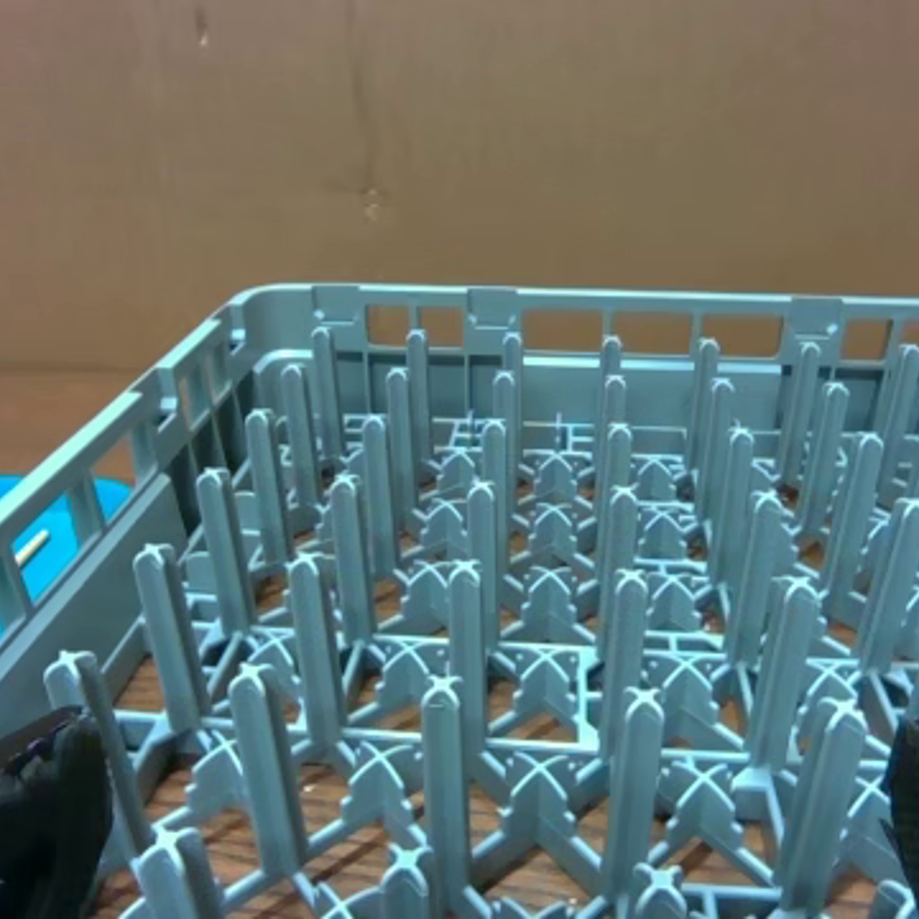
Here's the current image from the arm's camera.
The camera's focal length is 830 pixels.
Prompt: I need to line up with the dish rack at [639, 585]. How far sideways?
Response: Best guess: 1.8 inches to the right.

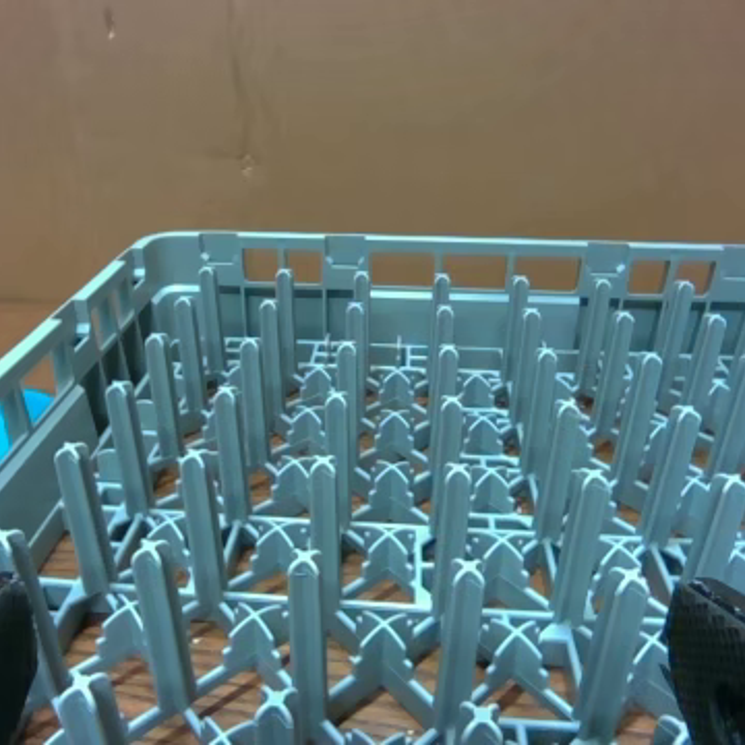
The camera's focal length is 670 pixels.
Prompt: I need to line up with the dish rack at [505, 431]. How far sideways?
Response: Best guess: 3.8 inches to the right.

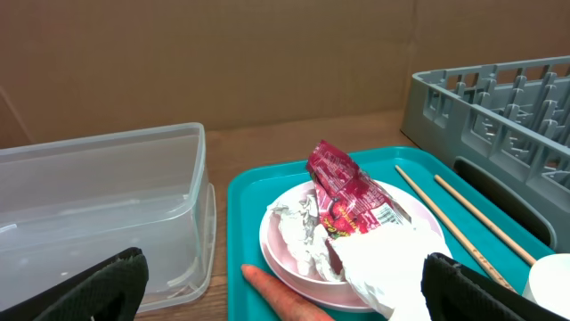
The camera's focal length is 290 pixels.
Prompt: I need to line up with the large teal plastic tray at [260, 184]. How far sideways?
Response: Best guess: 1.5 inches to the left.

